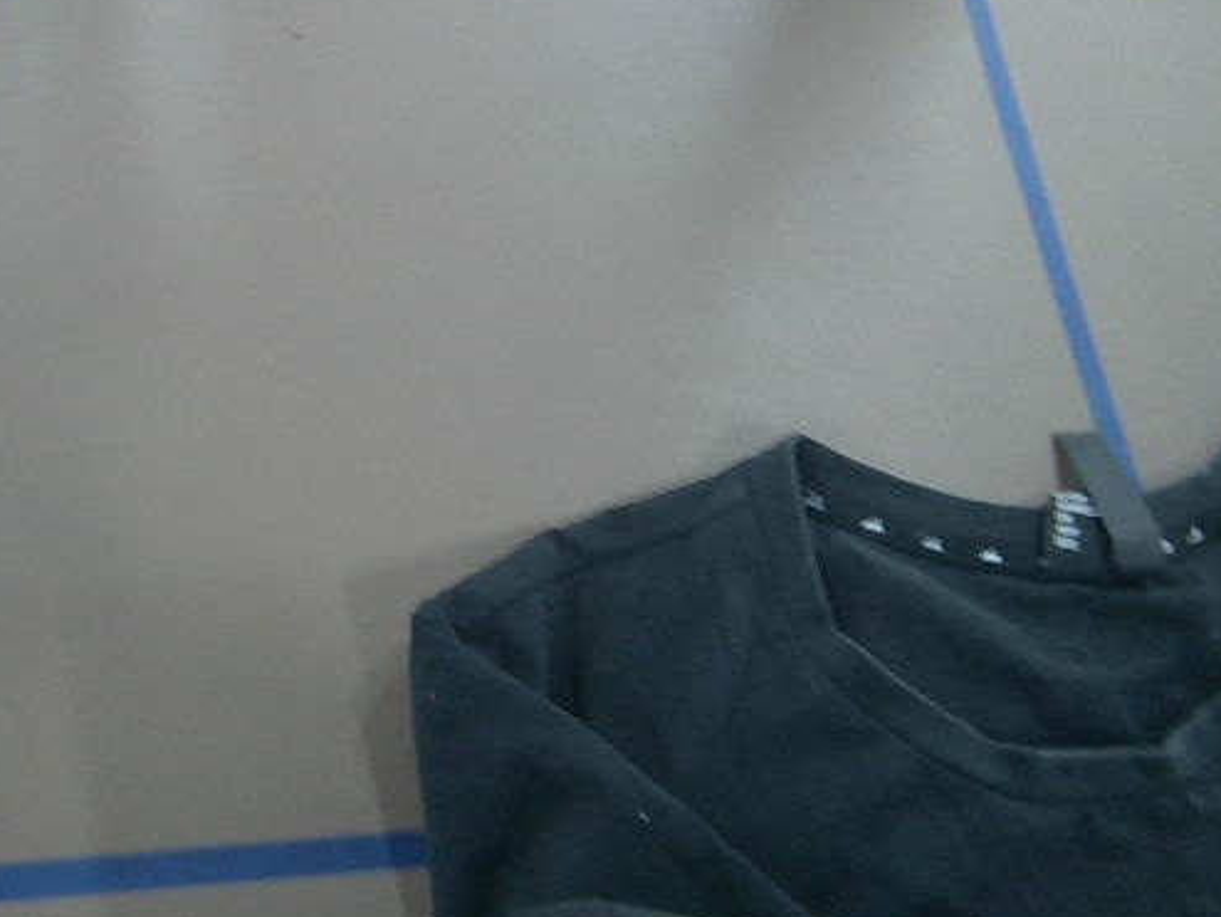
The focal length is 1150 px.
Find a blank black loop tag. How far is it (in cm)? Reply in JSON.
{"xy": [1088, 465], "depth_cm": 39.9}
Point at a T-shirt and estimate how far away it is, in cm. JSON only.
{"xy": [809, 720], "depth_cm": 35.7}
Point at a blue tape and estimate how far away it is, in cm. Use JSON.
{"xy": [1051, 243], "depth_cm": 43.2}
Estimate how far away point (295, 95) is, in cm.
42.4
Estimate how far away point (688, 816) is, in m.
0.340
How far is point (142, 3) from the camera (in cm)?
43.1
